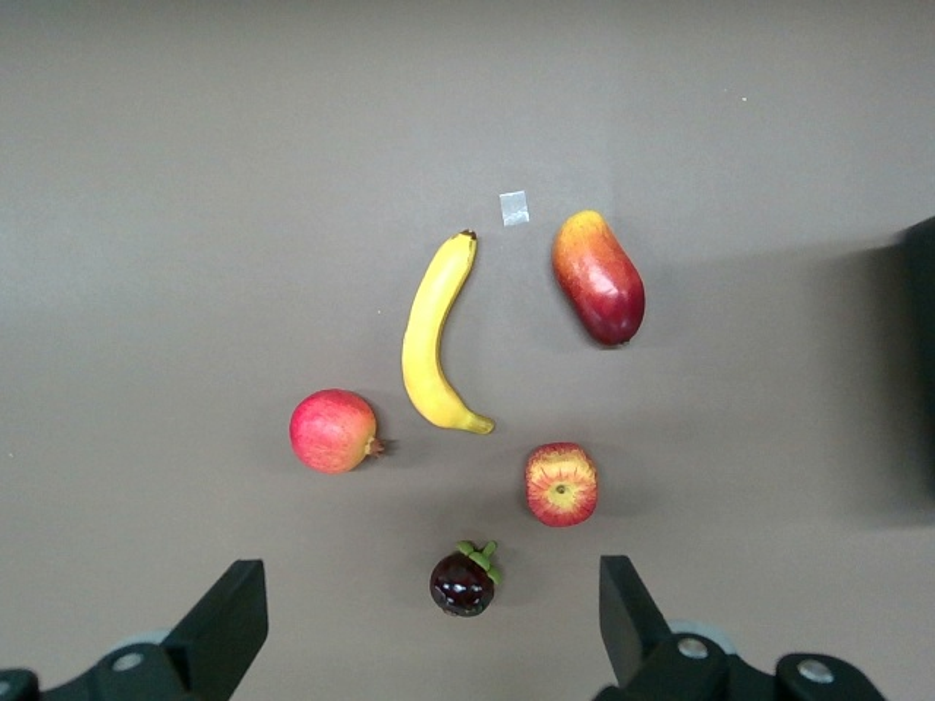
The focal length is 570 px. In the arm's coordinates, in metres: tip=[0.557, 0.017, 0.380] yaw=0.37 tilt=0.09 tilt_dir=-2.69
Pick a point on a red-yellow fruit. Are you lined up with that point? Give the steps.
Red-yellow fruit: at (602, 284)
Spot straight below the gripper: (496, 382)
Error right in the picture ~ 0.093 m
Error up in the picture ~ 0.091 m
Picture right, in the arm's axes = (cos(yaw), sin(yaw)) = (cos(0.37), sin(0.37)) = (0.932, 0.362)
Picture up, in the arm's axes = (-sin(yaw), cos(yaw)) = (-0.362, 0.932)
Move = error right * picture right + error up * picture up = 0.093 * (0.932, 0.362) + 0.091 * (-0.362, 0.932) = (0.054, 0.118) m
Target = tip + move = (0.557, 0.017) + (0.054, 0.118) = (0.611, 0.135) m
Distance to move = sqrt(0.054**2 + 0.118**2) = 0.130 m
Lined up (within 0.02 m)? 0.130 >= 0.02, so no
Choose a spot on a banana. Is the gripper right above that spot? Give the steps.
Banana: at (433, 397)
Spot straight below the gripper: (496, 382)
Error right in the picture ~ -0.056 m
Error up in the picture ~ -0.008 m
Picture right, in the arm's axes = (cos(yaw), sin(yaw)) = (cos(0.37), sin(0.37)) = (0.932, 0.362)
Picture up, in the arm's axes = (-sin(yaw), cos(yaw)) = (-0.362, 0.932)
Move = error right * picture right + error up * picture up = -0.056 * (0.932, 0.362) + (-0.008) * (-0.362, 0.932) = (-0.049, -0.028) m
Target = tip + move = (0.557, 0.017) + (-0.049, -0.028) = (0.508, -0.011) m
Distance to move = sqrt((-0.049)**2 + (-0.028)**2) = 0.056 m
Lined up (within 0.02 m)? 0.056 >= 0.02, so no
